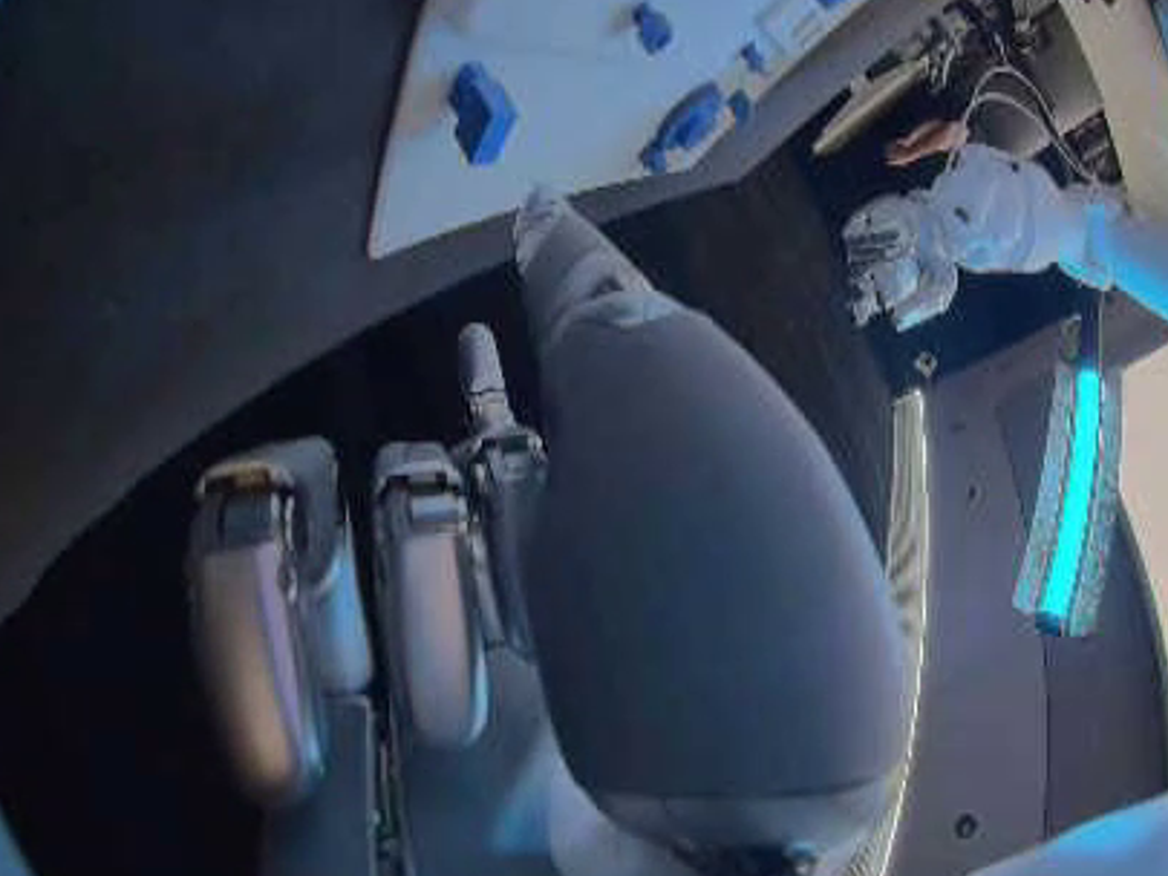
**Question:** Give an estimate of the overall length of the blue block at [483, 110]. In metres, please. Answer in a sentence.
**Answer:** Taking its longest dimension, the blue block at [483, 110] measures about 0.030 m.

